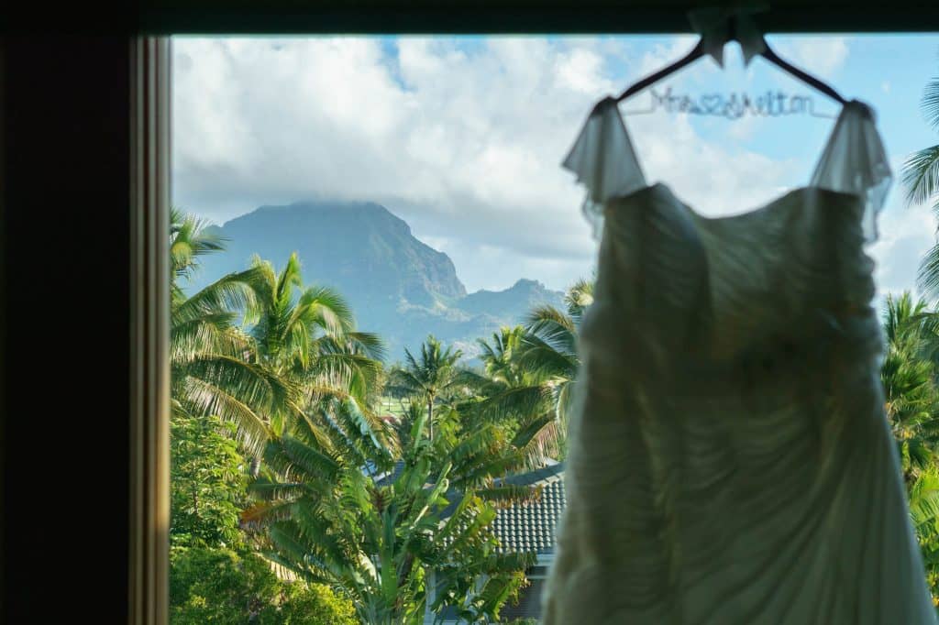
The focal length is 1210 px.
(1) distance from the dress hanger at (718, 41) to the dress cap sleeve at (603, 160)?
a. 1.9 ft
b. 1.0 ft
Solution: b
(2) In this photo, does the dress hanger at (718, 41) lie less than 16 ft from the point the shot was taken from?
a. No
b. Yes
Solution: b
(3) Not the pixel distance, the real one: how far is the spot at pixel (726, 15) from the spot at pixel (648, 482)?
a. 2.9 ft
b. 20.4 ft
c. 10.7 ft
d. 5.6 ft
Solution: a
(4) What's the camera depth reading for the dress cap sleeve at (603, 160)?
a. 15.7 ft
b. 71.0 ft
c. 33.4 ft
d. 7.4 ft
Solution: d
